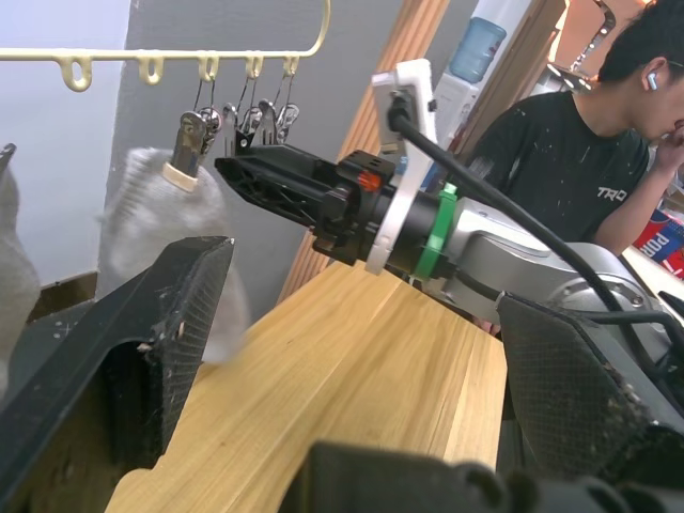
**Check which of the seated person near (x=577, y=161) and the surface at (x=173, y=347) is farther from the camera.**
the seated person near (x=577, y=161)

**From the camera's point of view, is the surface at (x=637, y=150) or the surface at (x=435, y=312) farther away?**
the surface at (x=637, y=150)

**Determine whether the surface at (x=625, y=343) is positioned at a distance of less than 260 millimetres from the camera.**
yep

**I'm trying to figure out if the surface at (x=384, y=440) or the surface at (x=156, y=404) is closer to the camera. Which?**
the surface at (x=156, y=404)

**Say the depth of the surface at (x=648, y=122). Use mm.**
approx. 839 millimetres

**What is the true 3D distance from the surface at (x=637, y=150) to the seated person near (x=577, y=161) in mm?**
approx. 134 millimetres

